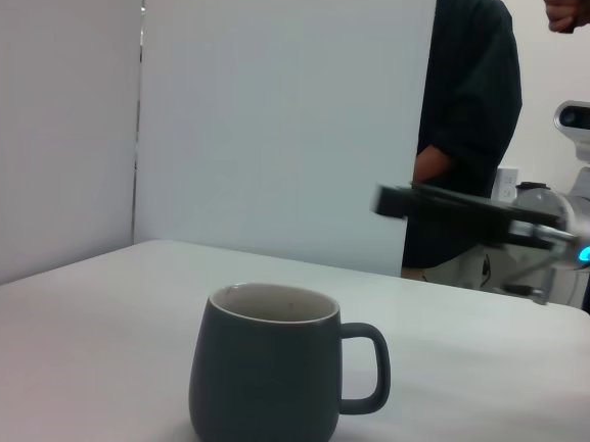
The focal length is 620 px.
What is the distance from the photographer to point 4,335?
0.534 metres

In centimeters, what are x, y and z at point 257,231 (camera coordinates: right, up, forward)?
(-5.6, -1.5, 92.2)

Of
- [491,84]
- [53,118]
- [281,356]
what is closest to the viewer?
[281,356]

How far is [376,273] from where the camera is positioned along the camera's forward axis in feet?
2.929

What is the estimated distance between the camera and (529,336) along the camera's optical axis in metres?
0.648

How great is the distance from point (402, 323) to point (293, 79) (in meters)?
0.396

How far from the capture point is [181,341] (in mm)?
550

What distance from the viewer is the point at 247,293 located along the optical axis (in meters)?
0.412

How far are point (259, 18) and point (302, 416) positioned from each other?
0.650 m

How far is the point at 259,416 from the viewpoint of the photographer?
35.4cm

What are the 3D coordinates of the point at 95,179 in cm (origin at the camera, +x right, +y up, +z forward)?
(-26.7, 5.6, 83.9)

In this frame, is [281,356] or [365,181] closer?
[281,356]

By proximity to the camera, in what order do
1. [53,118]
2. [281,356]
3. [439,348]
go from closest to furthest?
[281,356] < [439,348] < [53,118]

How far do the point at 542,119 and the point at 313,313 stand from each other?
1.682 metres

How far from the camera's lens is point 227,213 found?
92.8 cm

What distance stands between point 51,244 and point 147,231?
21.0cm

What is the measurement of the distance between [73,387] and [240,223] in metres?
0.500

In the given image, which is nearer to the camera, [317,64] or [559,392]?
[559,392]

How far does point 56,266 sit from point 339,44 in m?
0.472

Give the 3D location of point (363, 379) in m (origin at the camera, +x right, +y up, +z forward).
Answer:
(0.055, -0.127, 0.499)

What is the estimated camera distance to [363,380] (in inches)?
19.56

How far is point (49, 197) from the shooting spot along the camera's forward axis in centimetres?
74.7

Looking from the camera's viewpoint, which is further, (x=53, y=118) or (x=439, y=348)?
(x=53, y=118)
